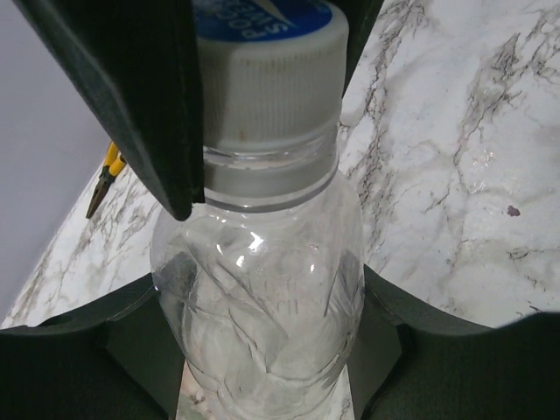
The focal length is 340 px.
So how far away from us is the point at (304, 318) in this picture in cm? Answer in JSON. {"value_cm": 7.8}
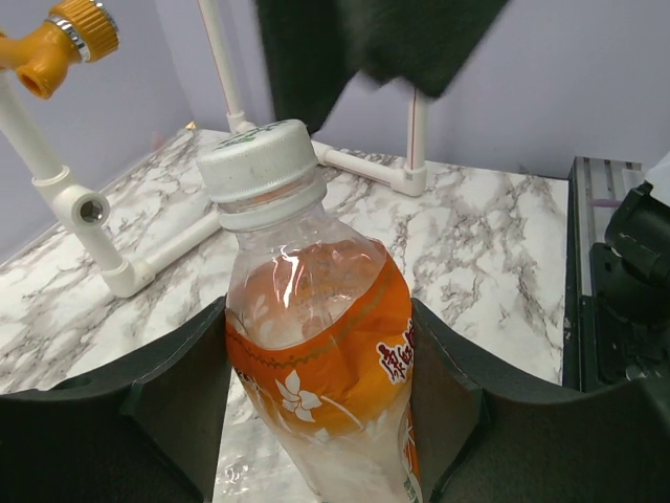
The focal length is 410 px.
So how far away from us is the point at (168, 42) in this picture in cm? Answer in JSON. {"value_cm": 77.9}
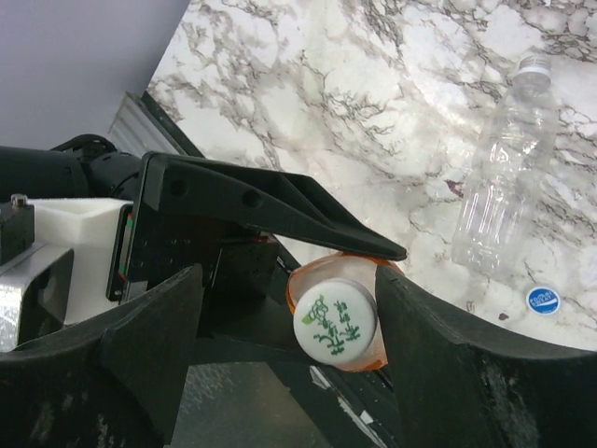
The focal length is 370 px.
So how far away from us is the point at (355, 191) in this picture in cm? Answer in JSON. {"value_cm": 46.7}
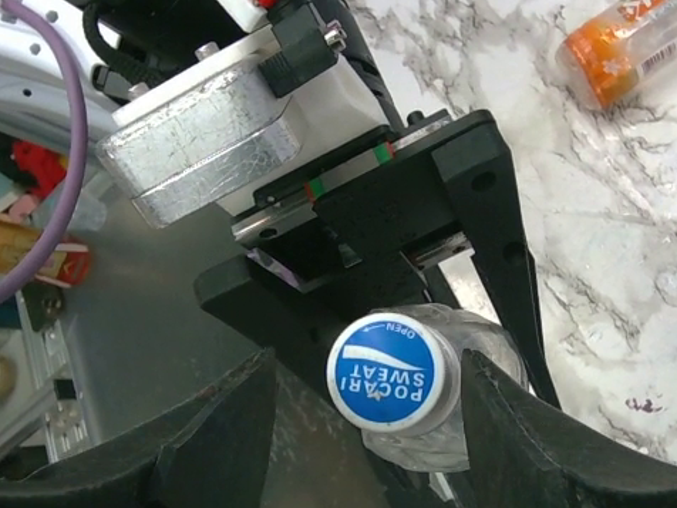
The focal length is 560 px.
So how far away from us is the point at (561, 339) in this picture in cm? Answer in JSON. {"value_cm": 44.9}
